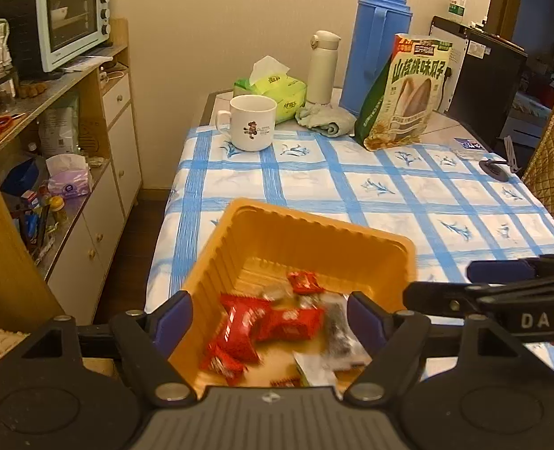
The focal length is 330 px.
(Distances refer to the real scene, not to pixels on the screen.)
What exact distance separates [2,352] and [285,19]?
1.359 meters

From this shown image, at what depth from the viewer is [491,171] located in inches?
25.77

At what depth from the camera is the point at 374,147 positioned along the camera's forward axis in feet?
2.101

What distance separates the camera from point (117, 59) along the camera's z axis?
1078 mm

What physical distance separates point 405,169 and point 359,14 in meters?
0.356

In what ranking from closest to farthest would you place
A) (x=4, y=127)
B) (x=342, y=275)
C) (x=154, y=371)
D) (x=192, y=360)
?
(x=154, y=371) < (x=192, y=360) < (x=342, y=275) < (x=4, y=127)

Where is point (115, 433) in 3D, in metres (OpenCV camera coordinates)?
(-0.028, 0.037, 0.045)

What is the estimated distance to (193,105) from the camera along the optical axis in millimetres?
1281

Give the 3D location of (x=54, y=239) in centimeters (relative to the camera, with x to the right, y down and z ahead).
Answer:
(-58.9, 4.4, 73.9)

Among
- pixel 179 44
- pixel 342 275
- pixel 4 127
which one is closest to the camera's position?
pixel 342 275

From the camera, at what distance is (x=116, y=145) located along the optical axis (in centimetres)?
111.9

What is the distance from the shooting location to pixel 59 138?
2.963 ft

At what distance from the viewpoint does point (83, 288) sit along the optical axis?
88.3cm

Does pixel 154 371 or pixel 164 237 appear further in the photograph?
pixel 164 237

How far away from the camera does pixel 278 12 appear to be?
41.30 inches

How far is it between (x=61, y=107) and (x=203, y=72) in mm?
573

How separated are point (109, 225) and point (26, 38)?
28.18 inches

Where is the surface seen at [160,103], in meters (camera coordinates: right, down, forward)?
(-0.489, -0.507, 1.267)

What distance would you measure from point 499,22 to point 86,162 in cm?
302.6

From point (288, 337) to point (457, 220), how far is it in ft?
1.211

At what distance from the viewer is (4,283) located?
0.622 meters

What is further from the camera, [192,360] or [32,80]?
[32,80]

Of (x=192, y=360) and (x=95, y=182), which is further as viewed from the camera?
(x=95, y=182)
